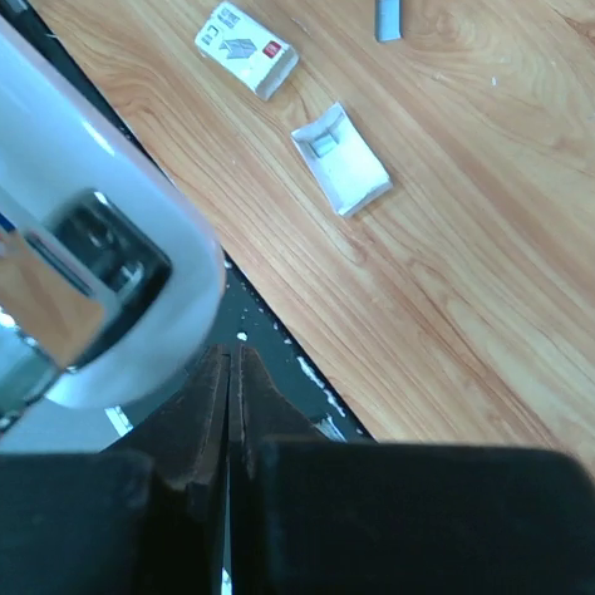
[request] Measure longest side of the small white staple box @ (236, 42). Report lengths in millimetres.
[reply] 57mm
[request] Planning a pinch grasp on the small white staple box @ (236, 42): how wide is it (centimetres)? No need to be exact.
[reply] 3cm
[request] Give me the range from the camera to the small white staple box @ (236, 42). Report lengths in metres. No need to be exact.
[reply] 0.30m
